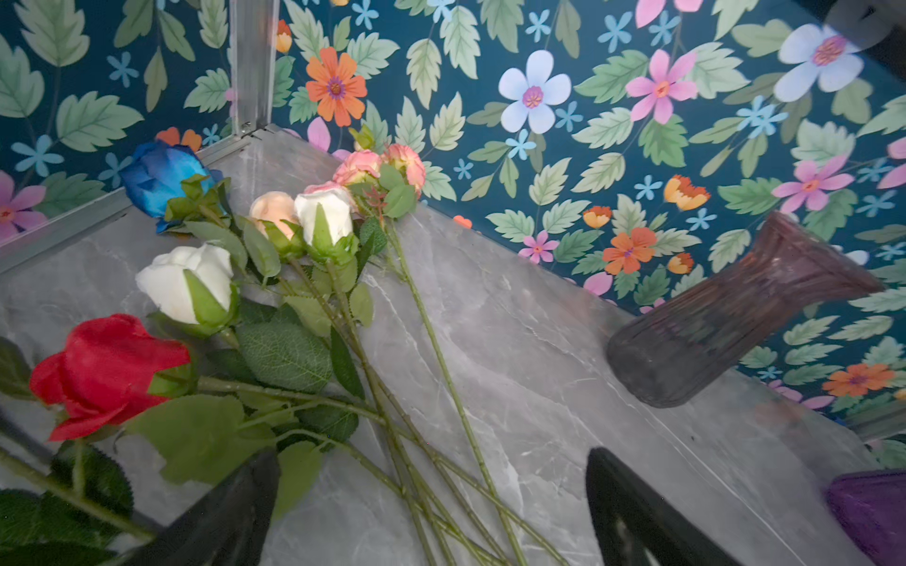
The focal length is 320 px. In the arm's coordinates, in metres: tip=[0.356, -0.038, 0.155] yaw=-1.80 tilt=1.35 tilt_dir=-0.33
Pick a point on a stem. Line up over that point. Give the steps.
Stem: pixel (448, 380)
Spot straight below the gripper: (334, 565)
Error right in the picture ≈ 0.066 m
Error up in the picture ≈ 0.122 m
Picture right, in the arm's axes = (cos(yaw), sin(yaw)) = (cos(-1.80), sin(-1.80)) = (-0.227, -0.974)
Picture up, in the arm's axes = (-sin(yaw), cos(yaw)) = (0.974, -0.227)
Move = error right × picture right + error up × picture up = 0.066 × (-0.227, -0.974) + 0.122 × (0.974, -0.227) = (0.104, -0.092) m
Goal = tip + move = (0.356, -0.038) + (0.104, -0.092) = (0.460, -0.130) m
Distance to move = √(0.104² + (-0.092)²) = 0.139 m
Lined up before the move (within 0.02 m)? 0.139 ≥ 0.02, so no
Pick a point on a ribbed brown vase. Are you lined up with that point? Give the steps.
Ribbed brown vase: pixel (684, 343)
Spot straight below the gripper: (334, 565)
Error right in the picture ≈ 0.321 m
Error up in the picture ≈ 0.188 m
Picture right, in the arm's axes = (cos(yaw), sin(yaw)) = (cos(-1.80), sin(-1.80)) = (-0.227, -0.974)
Picture up, in the arm's axes = (-sin(yaw), cos(yaw)) = (0.974, -0.227)
Move = error right × picture right + error up × picture up = 0.321 × (-0.227, -0.974) + 0.188 × (0.974, -0.227) = (0.110, -0.355) m
Goal = tip + move = (0.356, -0.038) + (0.110, -0.355) = (0.466, -0.393) m
Distance to move = √(0.110² + (-0.355)²) = 0.372 m
Lined up (within 0.02 m)? 0.372 ≥ 0.02, so no
